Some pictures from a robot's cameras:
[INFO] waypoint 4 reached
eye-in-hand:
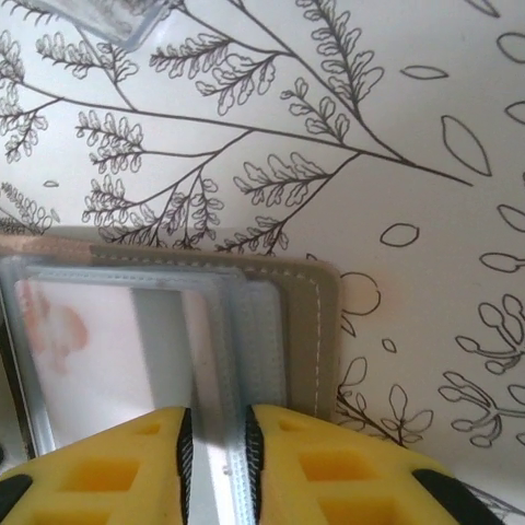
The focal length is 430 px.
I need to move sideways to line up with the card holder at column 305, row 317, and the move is 0.017 metres right.
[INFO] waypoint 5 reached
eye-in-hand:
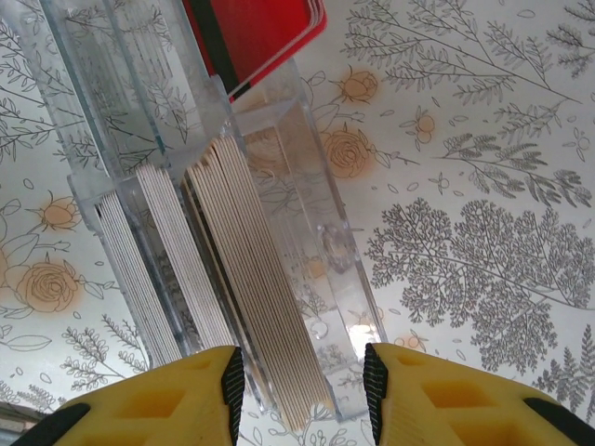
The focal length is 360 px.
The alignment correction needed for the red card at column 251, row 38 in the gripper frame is 0.015 metres left and 0.076 metres up.
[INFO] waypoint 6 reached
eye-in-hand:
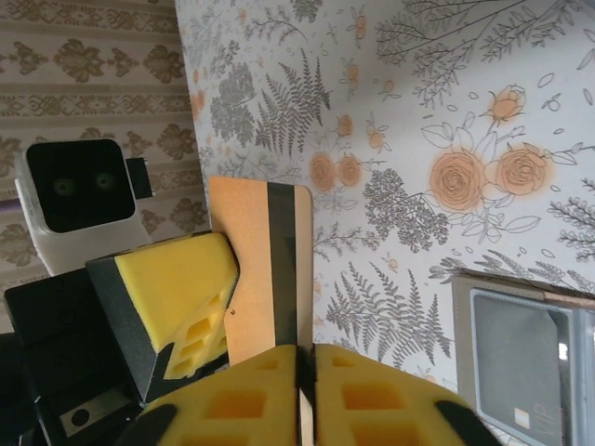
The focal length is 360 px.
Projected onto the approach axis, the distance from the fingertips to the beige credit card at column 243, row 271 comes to 0.028 metres.
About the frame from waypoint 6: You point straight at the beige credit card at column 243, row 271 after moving 0.019 metres left and 0.010 metres up.
